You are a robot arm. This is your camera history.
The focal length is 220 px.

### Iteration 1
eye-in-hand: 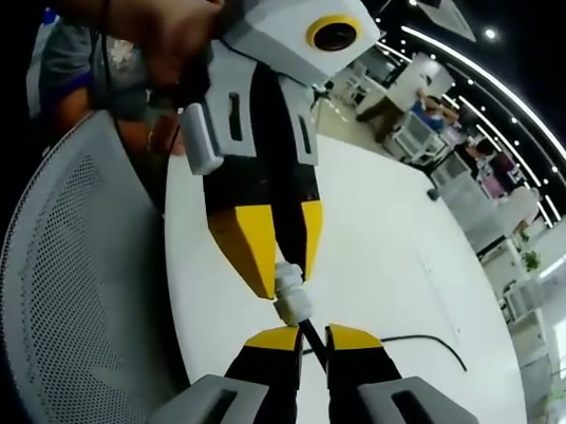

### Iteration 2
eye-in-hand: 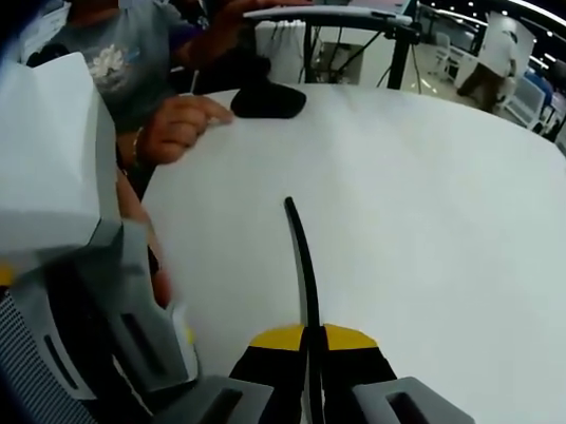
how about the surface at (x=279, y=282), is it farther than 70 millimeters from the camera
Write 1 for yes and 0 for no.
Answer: 1
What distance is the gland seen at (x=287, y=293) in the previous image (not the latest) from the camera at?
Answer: About 104 millimeters.
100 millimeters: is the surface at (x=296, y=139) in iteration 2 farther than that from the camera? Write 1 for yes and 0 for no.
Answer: 1
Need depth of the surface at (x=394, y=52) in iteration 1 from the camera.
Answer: About 4058 millimeters.
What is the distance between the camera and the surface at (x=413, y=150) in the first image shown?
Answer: About 2422 millimeters.
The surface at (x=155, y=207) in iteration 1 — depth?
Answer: About 321 millimeters.
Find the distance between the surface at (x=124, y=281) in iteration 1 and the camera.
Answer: About 209 millimeters.
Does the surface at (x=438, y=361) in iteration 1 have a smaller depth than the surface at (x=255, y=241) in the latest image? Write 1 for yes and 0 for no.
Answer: 0
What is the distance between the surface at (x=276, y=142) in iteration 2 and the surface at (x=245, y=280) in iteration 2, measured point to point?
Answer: About 149 millimeters.
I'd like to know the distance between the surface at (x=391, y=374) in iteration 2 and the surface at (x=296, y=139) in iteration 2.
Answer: About 226 millimeters.
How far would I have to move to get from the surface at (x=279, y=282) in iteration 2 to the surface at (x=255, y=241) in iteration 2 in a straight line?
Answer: About 36 millimeters.
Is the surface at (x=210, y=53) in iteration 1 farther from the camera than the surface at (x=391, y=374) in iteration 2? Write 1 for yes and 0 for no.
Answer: 1
